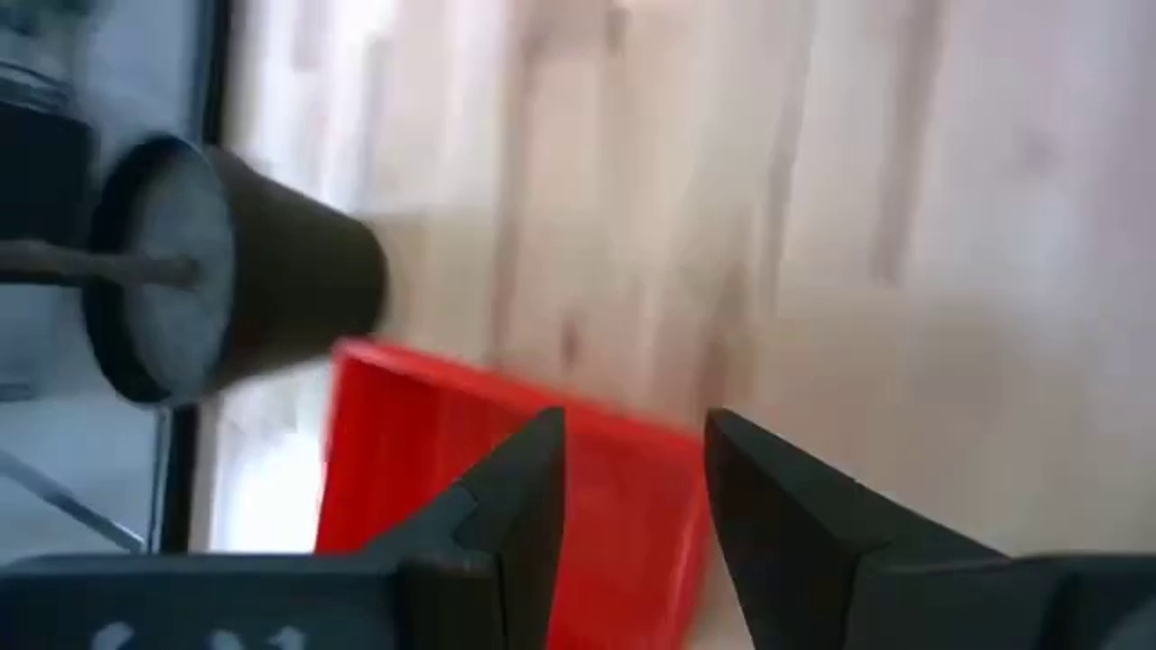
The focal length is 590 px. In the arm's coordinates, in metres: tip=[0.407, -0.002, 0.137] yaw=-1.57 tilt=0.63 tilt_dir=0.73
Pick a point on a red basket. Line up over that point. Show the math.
Red basket: pixel (427, 412)
Where the gripper would land: (760, 411)
Offset right in the image ≈ -0.146 m
Offset up in the image ≈ -0.002 m
Image right, in the arm's axes = (cos(yaw), sin(yaw)) = (cos(-1.57), sin(-1.57)) = (0.001, -1.000)
Image up, in the arm's axes = (-sin(yaw), cos(yaw)) = (1.000, 0.001)
Move = offset right × image right + offset up × image up = -0.146 × (0.001, -1.000) + (-0.002) × (1.000, 0.001) = (-0.002, 0.146) m
Target = tip + move = (0.407, -0.002) + (-0.002, 0.146) = (0.405, 0.144) m
Length of the move = √((-0.002)² + 0.146²) = 0.146 m
Lined up before the move (within 0.02 m)? 0.146 ≥ 0.02, so no
